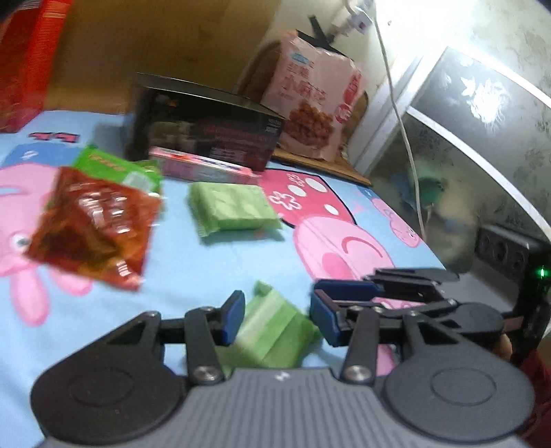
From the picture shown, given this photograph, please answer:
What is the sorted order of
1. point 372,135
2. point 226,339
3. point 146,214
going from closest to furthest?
point 226,339 → point 146,214 → point 372,135

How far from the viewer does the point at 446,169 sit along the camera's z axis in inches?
21.50

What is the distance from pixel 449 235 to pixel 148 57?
760 mm

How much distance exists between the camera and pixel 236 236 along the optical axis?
0.727 feet

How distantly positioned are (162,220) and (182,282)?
62mm

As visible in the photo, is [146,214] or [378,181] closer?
[146,214]

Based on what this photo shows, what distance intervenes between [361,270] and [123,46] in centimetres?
47.9

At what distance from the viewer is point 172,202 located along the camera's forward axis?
0.215 m

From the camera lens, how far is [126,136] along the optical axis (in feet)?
0.775

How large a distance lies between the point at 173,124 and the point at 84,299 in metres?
0.199

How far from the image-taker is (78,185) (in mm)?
128

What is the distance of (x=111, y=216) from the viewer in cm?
13.7

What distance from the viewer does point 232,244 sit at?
0.692 feet

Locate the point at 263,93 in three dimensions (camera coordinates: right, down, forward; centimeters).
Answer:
(-3.4, -26.8, 42.7)

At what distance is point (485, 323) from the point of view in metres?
0.115

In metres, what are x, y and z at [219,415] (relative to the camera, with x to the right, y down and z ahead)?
(-0.014, 0.040, 0.045)

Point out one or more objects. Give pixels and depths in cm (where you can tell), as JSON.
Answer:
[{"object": "larger light green pack", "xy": [234, 209], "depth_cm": 21.6}, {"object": "pink snack bag", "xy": [313, 93], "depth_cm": 42.8}, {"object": "red packet", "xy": [93, 227], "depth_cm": 12.7}, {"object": "small green packet", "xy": [272, 333]}, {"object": "open dark box", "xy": [207, 134], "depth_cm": 26.9}, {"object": "green pouch", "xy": [117, 169], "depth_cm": 15.9}]

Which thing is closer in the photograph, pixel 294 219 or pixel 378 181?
pixel 294 219
